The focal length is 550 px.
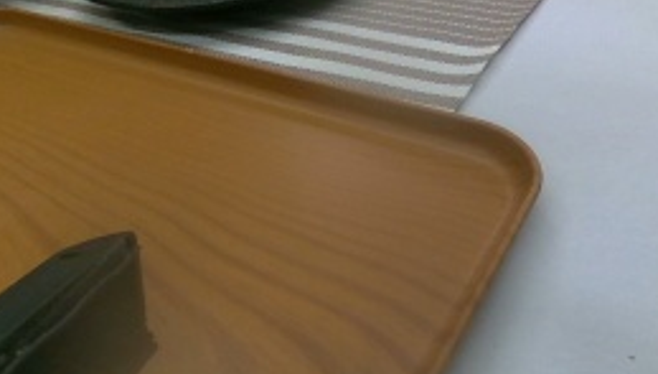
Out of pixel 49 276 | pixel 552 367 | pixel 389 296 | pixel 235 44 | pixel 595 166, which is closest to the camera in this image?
pixel 49 276

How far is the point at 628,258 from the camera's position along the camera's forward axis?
0.580 ft

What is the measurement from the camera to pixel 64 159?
0.246m

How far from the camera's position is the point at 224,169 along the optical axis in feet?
0.751

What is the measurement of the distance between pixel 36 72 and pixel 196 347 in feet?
0.729

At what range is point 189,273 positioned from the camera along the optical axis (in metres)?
0.187

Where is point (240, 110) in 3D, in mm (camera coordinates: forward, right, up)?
(261, -41, 35)

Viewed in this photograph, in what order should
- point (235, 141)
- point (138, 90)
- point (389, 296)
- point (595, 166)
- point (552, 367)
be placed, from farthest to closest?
1. point (138, 90)
2. point (235, 141)
3. point (595, 166)
4. point (389, 296)
5. point (552, 367)

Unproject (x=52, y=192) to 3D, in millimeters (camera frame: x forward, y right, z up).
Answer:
(228, -111, -2)

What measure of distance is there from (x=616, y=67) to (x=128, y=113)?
0.239m

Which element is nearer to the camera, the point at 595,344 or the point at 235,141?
the point at 595,344

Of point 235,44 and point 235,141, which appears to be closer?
point 235,141

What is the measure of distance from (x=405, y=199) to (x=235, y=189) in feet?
0.219

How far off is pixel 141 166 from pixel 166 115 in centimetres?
3.8

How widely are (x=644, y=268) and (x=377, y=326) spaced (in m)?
0.090

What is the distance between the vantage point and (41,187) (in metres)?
0.231

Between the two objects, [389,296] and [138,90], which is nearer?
[389,296]

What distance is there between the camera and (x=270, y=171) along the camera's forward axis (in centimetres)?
22.5

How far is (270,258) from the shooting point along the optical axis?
18.9 centimetres

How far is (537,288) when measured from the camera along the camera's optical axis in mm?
171

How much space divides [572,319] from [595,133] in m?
0.101

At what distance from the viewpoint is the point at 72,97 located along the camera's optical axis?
287 millimetres

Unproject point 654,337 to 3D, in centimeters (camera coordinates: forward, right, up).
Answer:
(15.4, 9.5, -4.4)
